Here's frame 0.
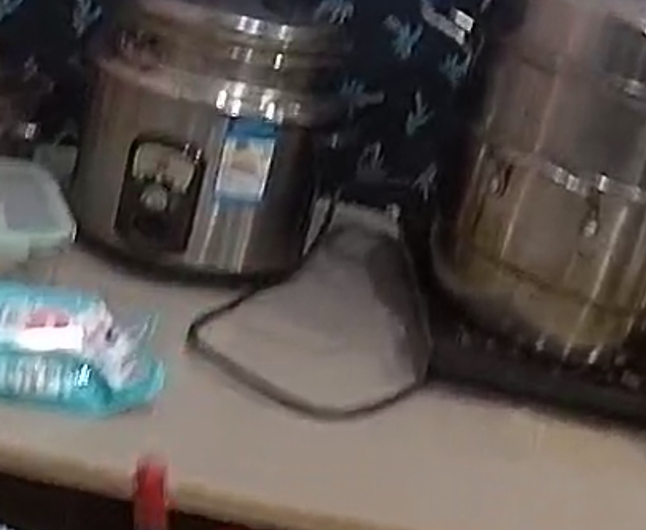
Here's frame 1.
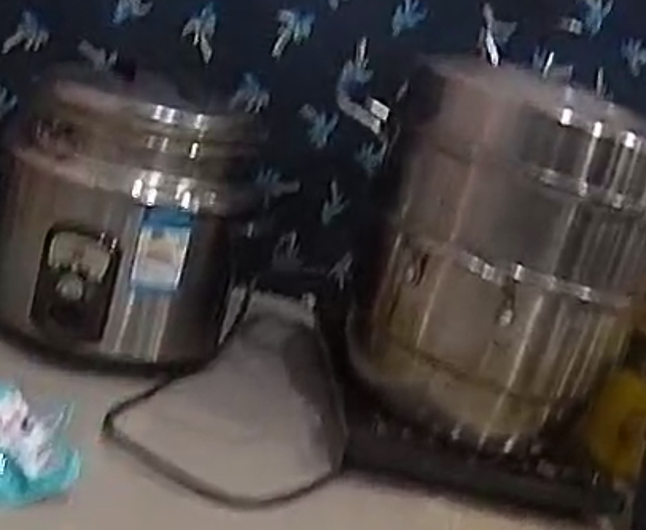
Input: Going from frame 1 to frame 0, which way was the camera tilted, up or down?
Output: down
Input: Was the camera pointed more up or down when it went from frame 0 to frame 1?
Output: up
